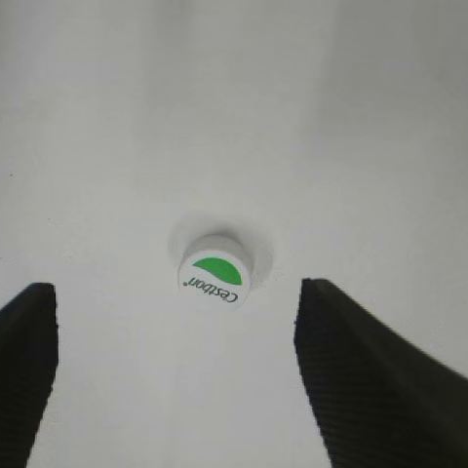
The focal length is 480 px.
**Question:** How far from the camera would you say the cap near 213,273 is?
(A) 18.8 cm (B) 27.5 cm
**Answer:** (A)

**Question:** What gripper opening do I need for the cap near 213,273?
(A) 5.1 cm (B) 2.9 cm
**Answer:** (B)

